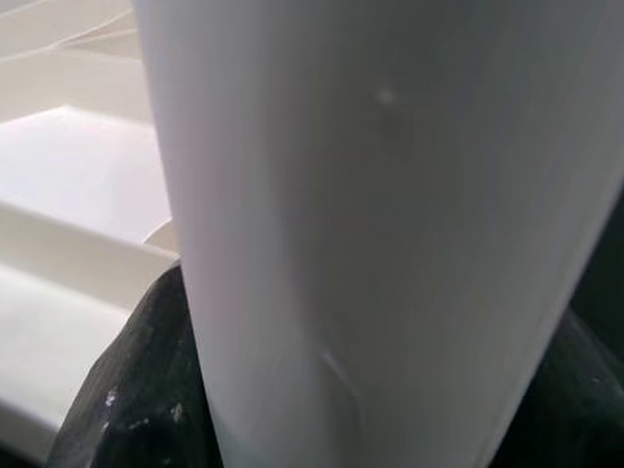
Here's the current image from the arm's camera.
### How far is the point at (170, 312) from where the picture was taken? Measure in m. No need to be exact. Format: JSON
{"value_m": 0.07}

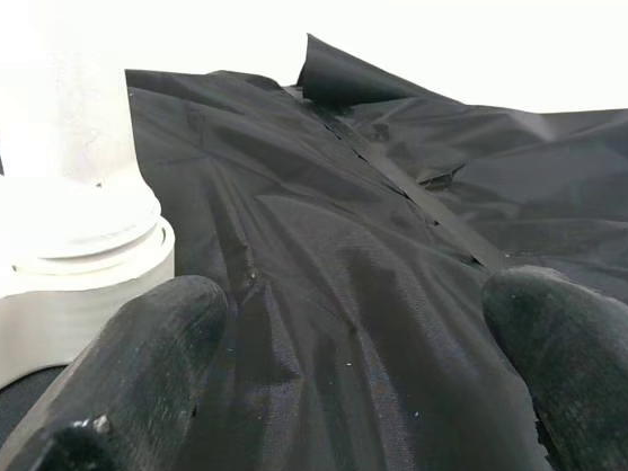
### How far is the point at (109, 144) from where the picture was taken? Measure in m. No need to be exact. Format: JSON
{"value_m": 0.14}

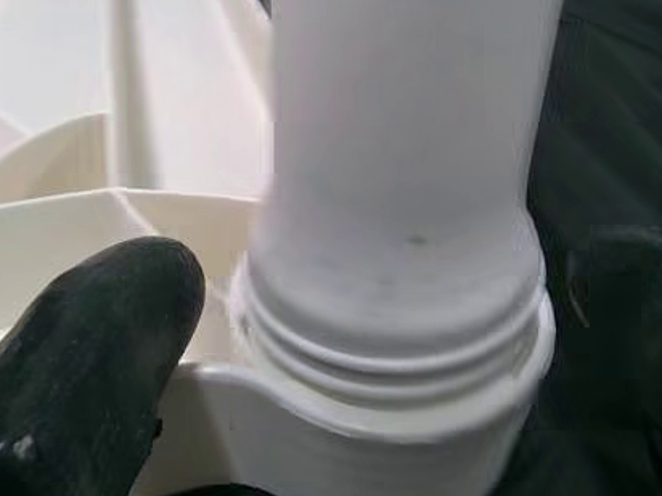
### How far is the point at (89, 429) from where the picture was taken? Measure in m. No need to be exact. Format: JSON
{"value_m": 0.07}

